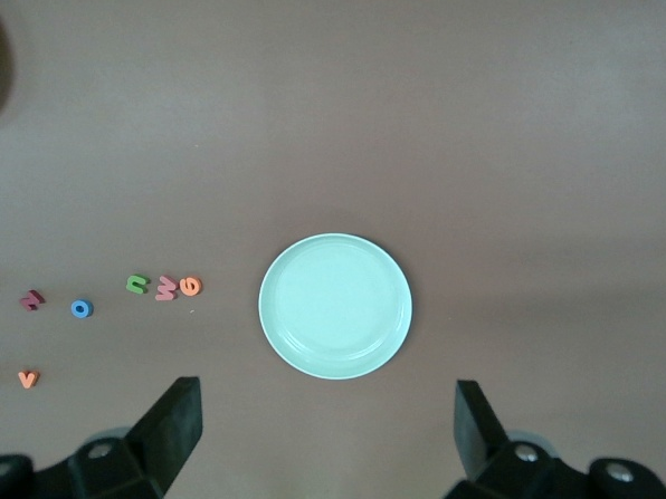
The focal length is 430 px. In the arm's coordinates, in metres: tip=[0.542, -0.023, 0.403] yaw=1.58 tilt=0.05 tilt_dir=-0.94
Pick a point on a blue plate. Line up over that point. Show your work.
Blue plate: pixel (333, 298)
Where the gripper would land: (362, 233)
Error right in the picture ~ -0.040 m
Error up in the picture ~ -0.089 m
Picture right, in the arm's axes = (cos(yaw), sin(yaw)) = (cos(1.58), sin(1.58)) = (-0.009, 1.000)
Picture up, in the arm's axes = (-sin(yaw), cos(yaw)) = (-1.000, -0.009)
Move = error right * picture right + error up * picture up = -0.040 * (-0.009, 1.000) + (-0.089) * (-1.000, -0.009) = (0.089, -0.039) m
Target = tip + move = (0.542, -0.023) + (0.089, -0.039) = (0.631, -0.062) m
Length of the move = sqrt(0.089**2 + (-0.039)**2) = 0.097 m
Already lined up (within 0.02 m)? 0.097 >= 0.02, so no
